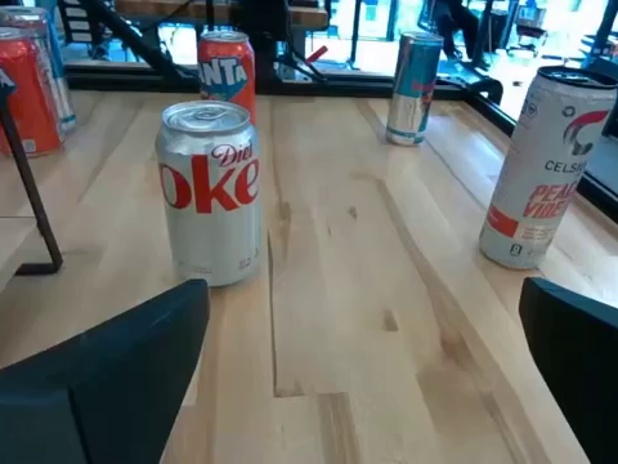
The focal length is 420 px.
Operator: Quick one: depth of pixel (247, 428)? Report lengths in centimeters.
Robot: 23.1 cm.
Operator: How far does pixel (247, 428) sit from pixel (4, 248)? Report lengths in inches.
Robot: I'd say 7.7 in.
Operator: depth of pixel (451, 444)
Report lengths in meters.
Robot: 0.227 m.
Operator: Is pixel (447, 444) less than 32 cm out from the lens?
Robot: Yes.
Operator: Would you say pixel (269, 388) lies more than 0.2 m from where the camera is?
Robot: Yes.
